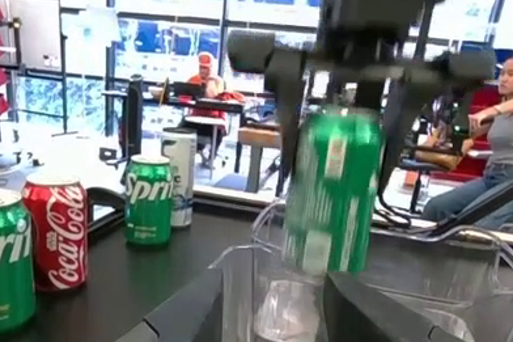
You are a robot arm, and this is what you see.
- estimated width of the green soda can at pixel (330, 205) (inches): 2.4
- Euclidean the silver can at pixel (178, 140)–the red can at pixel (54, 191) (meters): 0.259
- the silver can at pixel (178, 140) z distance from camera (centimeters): 67.5
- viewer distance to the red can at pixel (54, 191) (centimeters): 45.8
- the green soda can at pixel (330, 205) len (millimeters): 123
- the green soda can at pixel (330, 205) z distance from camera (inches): 12.0
